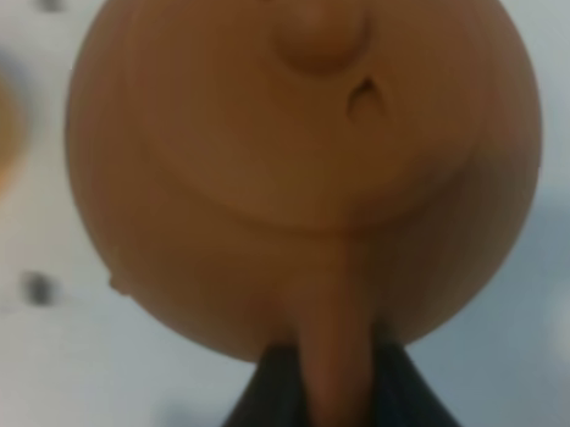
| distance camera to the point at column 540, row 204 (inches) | 11.5 |
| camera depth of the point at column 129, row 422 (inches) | 9.6 |
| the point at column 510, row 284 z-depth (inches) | 11.0 |
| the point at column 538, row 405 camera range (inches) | 10.7 |
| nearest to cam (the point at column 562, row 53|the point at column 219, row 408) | point at column 219, row 408 |
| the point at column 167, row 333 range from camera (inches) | 10.0 |
